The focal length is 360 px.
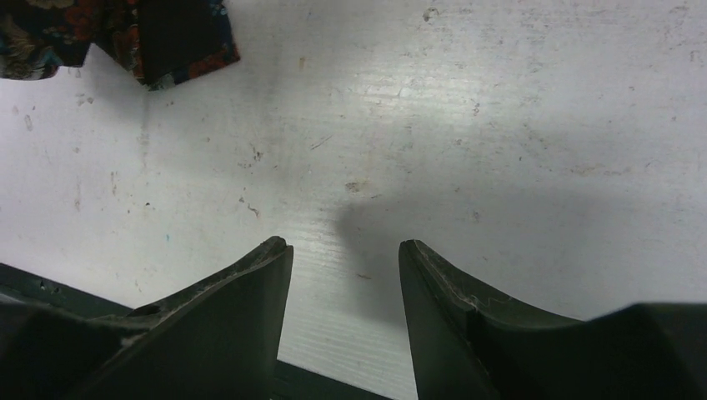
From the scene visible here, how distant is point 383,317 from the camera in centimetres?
17.1

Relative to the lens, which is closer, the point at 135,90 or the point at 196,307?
the point at 196,307

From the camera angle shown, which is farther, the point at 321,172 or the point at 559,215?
the point at 321,172

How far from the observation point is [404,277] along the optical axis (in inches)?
5.59

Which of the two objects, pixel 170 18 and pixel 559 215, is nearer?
pixel 559 215

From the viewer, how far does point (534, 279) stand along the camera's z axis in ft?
0.482

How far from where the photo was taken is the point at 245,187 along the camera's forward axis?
0.629 ft

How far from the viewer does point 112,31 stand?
204 millimetres

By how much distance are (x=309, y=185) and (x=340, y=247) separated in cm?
3.4

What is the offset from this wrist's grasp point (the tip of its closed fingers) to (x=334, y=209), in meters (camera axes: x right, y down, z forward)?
(-0.005, -0.013, 0.026)

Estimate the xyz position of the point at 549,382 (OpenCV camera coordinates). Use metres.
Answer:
(0.026, 0.024, 0.046)

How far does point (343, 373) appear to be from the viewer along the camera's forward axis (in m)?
0.180

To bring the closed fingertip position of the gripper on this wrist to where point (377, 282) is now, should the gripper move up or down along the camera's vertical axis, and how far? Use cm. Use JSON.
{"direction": "down", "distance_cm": 2.1}

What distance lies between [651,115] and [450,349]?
119 millimetres

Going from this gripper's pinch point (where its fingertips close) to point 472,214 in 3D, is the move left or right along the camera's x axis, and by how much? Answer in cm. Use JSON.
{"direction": "right", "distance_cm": 5.4}

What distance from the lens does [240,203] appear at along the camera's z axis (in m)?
0.194

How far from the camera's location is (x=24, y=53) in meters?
0.171

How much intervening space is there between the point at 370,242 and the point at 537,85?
9.6 cm

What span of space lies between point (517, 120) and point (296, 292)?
131 mm

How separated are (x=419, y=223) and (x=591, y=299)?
2.86 inches

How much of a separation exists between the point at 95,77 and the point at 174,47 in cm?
7.2

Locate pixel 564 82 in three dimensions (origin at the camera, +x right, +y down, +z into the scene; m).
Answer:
(0.082, -0.045, 0.138)

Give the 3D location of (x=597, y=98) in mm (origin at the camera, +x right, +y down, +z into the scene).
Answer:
(93, -38, 135)

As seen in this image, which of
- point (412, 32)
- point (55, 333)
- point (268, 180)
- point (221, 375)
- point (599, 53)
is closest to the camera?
point (55, 333)

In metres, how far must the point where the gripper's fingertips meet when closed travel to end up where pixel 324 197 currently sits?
0.035

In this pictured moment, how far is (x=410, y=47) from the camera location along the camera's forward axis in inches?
6.18

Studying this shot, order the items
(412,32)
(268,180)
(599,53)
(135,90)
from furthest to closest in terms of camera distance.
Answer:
(135,90) → (268,180) → (412,32) → (599,53)
